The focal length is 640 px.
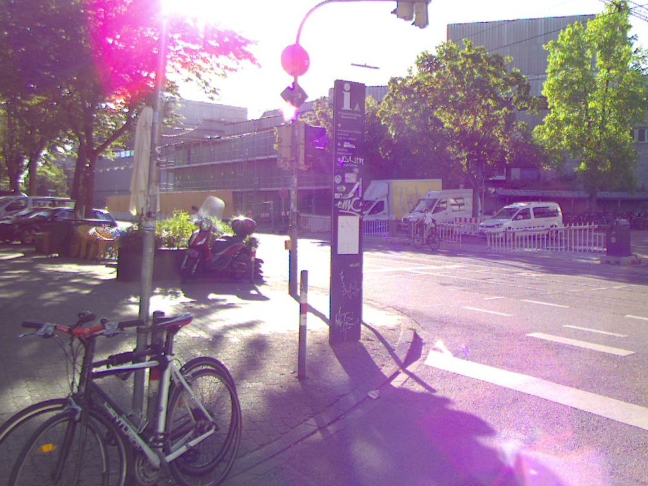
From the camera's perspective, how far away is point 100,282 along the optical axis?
37.0 feet

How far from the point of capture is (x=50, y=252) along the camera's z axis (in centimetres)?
1824

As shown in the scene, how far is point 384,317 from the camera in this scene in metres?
8.58

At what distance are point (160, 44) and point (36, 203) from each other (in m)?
30.7

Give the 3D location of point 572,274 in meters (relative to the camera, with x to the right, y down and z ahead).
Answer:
(5.80, 0.71, 14.48)

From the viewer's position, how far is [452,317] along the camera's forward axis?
915cm

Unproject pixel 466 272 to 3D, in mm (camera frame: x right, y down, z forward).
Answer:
(3384, 674, 14918)

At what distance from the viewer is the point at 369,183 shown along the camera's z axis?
1660 inches

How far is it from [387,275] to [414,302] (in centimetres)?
405

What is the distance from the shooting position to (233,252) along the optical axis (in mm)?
13397

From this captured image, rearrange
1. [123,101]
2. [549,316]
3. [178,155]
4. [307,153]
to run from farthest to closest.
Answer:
1. [178,155]
2. [123,101]
3. [307,153]
4. [549,316]

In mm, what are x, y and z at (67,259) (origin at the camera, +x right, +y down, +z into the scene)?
(-6151, 373, 15925)

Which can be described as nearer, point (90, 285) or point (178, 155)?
point (90, 285)

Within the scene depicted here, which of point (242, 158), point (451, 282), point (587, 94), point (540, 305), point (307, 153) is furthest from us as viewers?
point (242, 158)

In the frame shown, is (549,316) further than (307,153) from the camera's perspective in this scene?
No

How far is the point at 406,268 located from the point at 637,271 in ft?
19.3

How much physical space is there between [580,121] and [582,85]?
240cm

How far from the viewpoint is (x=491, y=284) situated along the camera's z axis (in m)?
12.7

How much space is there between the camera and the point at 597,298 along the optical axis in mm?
10832

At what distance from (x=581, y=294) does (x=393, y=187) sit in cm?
3064

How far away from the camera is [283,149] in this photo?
469 inches

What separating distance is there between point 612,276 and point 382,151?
98.3ft

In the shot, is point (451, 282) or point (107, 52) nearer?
point (451, 282)
